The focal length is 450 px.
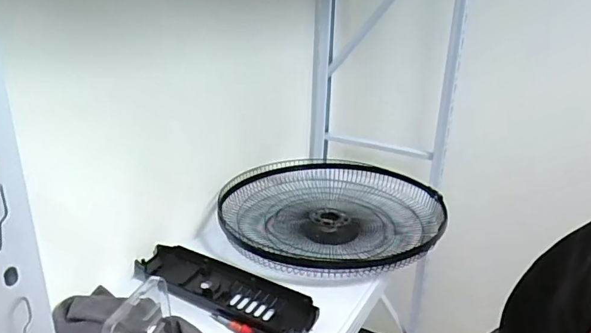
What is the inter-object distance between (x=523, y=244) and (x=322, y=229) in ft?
2.512

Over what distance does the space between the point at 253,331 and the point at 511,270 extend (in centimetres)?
100.3

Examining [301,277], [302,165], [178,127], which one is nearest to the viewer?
[301,277]

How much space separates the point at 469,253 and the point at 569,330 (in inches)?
45.82

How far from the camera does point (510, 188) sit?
1330 mm

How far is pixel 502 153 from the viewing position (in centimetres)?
129.4

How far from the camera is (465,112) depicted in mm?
1242

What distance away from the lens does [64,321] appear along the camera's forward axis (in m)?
0.676

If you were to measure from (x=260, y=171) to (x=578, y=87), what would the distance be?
978 millimetres

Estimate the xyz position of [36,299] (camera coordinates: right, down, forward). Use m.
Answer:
(-0.135, 0.069, 0.242)

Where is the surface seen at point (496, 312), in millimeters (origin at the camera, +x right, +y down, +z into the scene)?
(618, 449, 1367)

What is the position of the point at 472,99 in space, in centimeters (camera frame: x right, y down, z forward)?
(49.4, -18.7, 123.7)

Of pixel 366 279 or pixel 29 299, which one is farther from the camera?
pixel 366 279

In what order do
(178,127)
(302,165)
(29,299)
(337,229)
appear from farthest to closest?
(178,127), (302,165), (337,229), (29,299)

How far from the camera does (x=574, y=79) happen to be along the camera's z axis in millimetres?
1303

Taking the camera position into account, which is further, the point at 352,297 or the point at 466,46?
the point at 466,46

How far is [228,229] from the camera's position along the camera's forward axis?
86.9 cm

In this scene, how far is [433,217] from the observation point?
40.80 inches

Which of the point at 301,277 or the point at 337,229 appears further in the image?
the point at 337,229

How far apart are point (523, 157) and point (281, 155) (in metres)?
0.821

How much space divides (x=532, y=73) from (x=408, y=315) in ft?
2.663

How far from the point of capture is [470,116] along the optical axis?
125.2cm

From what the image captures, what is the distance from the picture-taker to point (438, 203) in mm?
1029
